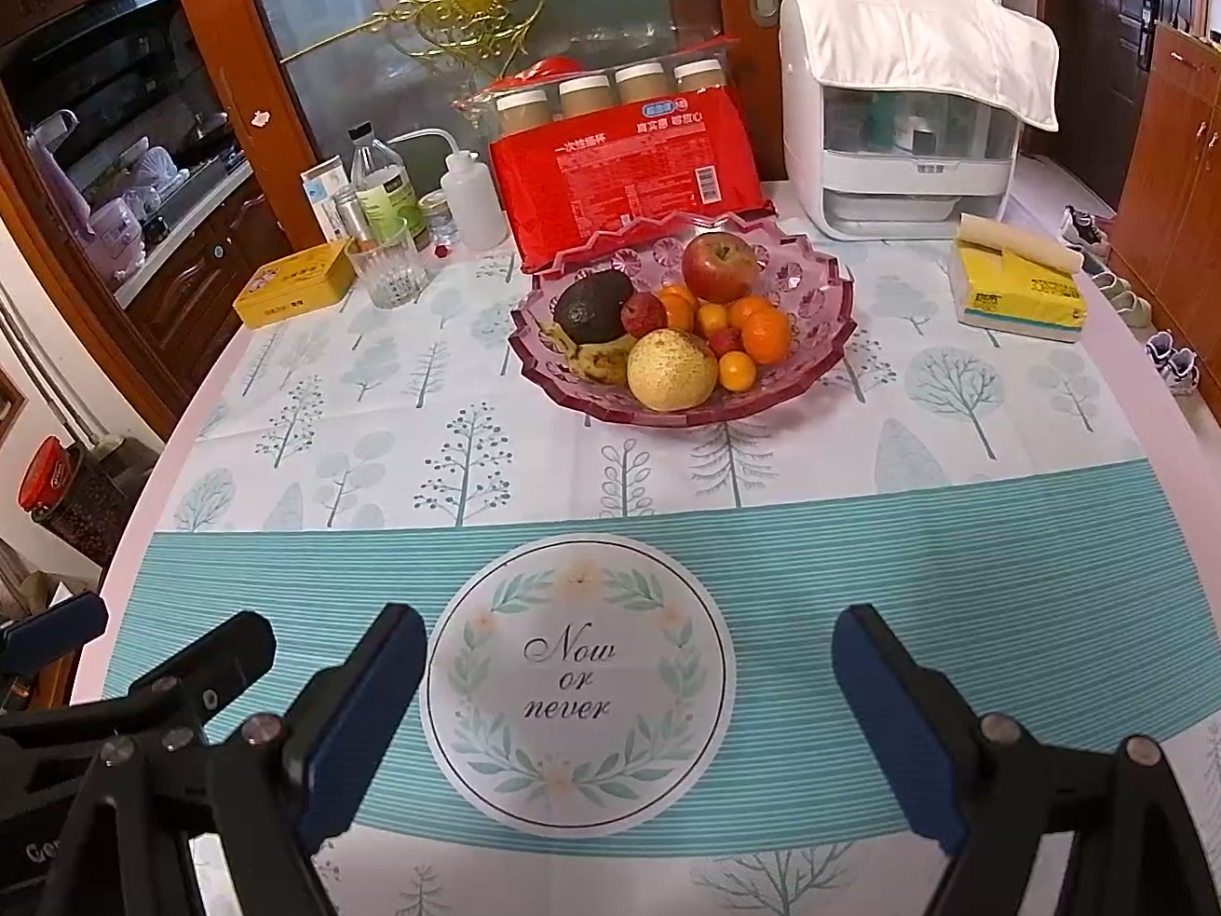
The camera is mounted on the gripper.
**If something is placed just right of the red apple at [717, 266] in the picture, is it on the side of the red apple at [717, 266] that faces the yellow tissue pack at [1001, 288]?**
yes

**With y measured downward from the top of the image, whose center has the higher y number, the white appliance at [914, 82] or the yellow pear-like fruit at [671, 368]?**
the yellow pear-like fruit

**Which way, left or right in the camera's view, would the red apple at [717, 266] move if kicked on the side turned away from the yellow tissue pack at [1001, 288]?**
right

